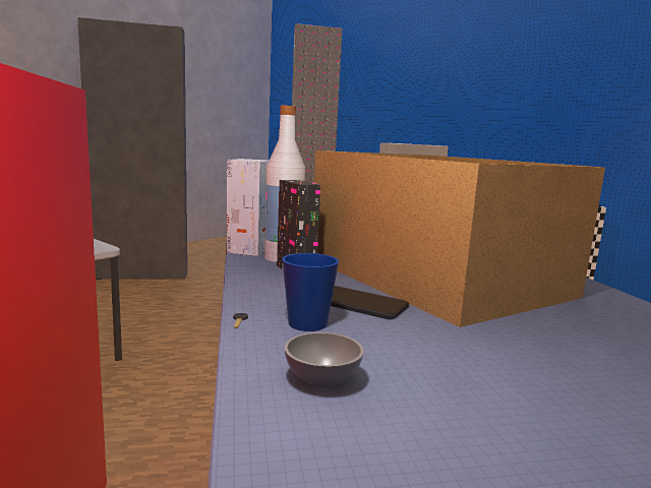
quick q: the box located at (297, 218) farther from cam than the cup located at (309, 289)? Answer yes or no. Yes
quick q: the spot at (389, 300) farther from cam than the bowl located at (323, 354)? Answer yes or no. Yes
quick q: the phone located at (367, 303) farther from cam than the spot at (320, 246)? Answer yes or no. No
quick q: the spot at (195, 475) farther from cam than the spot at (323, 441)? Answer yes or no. Yes
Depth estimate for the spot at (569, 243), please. Roughly 74.2 cm
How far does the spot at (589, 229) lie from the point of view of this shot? Roughly 76.5 cm
